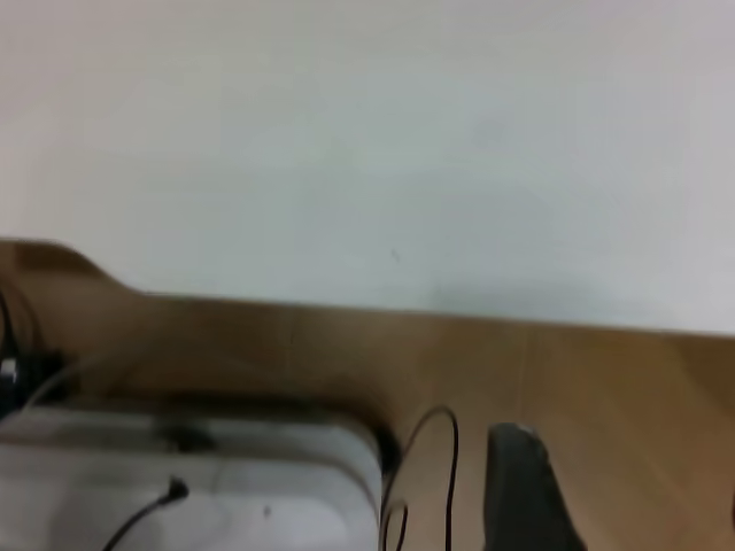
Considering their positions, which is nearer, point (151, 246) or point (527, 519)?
point (527, 519)

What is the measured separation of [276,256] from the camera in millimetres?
405

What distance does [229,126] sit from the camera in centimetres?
40.3

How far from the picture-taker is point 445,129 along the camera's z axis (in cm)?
40.0

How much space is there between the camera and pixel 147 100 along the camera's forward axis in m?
0.404

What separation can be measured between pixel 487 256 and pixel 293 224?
11.3 cm

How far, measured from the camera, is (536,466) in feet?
0.352

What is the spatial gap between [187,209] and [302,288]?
0.265 ft

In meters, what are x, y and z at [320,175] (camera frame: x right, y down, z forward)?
(-0.024, -0.062, 0.403)

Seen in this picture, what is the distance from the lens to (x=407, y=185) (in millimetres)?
402

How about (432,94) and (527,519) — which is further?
(432,94)

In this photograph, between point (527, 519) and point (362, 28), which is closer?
point (527, 519)

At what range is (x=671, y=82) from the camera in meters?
0.395

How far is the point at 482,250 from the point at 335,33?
14.9 centimetres

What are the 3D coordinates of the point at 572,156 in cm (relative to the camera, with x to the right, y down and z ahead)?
(11.9, -7.2, 39.9)

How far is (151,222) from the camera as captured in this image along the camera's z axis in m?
0.407

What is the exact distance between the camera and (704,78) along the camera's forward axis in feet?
1.295

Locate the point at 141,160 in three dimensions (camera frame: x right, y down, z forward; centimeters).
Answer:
(-12.7, -7.1, 40.6)

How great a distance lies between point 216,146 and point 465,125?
0.143 metres

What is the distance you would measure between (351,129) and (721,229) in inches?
8.52

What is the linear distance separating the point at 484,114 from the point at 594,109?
6.2cm
